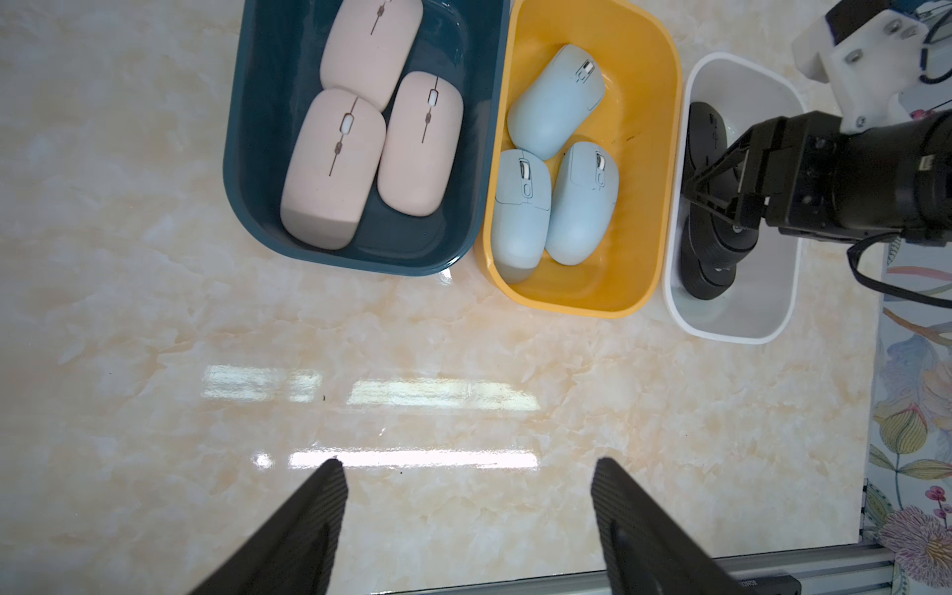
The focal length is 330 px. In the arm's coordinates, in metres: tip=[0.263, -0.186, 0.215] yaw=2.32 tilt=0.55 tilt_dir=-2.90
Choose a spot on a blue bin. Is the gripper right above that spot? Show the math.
Blue bin: pixel (401, 244)
Spot straight below the gripper: (405, 352)
Error right in the image ≈ -0.004 m
Error up in the image ≈ 0.088 m
Image right, in the arm's axes = (cos(yaw), sin(yaw)) = (cos(2.32), sin(2.32)) = (-0.681, 0.732)
Image up, in the arm's axes = (-sin(yaw), cos(yaw)) = (-0.732, -0.681)
Move = error right * image right + error up * image up = -0.004 * (-0.681, 0.732) + 0.088 * (-0.732, -0.681) = (-0.062, -0.063) m
Target = tip + move = (0.263, -0.186) + (-0.062, -0.063) = (0.201, -0.249) m
Length of the move = sqrt((-0.062)^2 + (-0.063)^2) = 0.088 m
Lined up (within 0.02 m)? 0.088 >= 0.02, so no
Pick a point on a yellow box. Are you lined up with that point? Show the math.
Yellow box: pixel (603, 288)
Spot straight below the gripper: (405, 352)
Error right in the image ≈ 0.190 m
Error up in the image ≈ 0.053 m
Image right, in the arm's axes = (cos(yaw), sin(yaw)) = (cos(2.32), sin(2.32)) = (-0.681, 0.732)
Image up, in the arm's axes = (-sin(yaw), cos(yaw)) = (-0.732, -0.681)
Move = error right * image right + error up * image up = 0.190 * (-0.681, 0.732) + 0.053 * (-0.732, -0.681) = (-0.168, 0.103) m
Target = tip + move = (0.263, -0.186) + (-0.168, 0.103) = (0.095, -0.083) m
Length of the move = sqrt((-0.168)^2 + 0.103^2) = 0.197 m
Lined up (within 0.02 m)? 0.197 >= 0.02, so no
